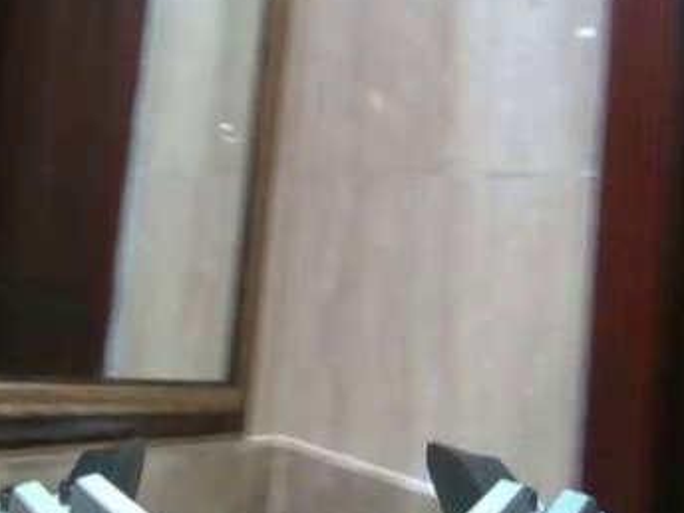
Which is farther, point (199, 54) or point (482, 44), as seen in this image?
point (199, 54)

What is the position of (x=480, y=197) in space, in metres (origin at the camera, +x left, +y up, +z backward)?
(-0.165, 0.054, -0.818)

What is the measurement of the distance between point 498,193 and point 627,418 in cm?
23.5

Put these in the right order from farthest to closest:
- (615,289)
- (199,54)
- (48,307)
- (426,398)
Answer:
(48,307)
(199,54)
(426,398)
(615,289)

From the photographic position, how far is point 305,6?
3.202 feet

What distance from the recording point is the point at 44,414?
22.37 inches

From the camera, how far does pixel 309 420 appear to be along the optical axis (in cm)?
89.5

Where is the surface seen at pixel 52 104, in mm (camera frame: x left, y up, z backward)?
(671, 265, -1421)

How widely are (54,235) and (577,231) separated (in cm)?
107.5

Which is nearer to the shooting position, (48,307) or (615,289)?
(615,289)

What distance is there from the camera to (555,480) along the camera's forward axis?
730 mm

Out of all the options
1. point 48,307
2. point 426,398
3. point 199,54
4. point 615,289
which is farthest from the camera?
point 48,307

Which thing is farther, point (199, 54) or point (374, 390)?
point (199, 54)

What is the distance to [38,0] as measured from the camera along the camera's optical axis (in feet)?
4.929

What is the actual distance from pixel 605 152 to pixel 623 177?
0.027 meters

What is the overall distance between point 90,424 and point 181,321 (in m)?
0.392

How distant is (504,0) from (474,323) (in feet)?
0.999

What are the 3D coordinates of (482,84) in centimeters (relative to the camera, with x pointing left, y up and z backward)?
(-17.1, 16.2, -83.6)

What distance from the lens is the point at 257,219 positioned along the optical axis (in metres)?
0.814

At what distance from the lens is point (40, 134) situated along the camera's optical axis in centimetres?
143.6

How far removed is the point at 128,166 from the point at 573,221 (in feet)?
2.441

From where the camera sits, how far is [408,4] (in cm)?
90.0

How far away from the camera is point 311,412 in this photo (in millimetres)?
895
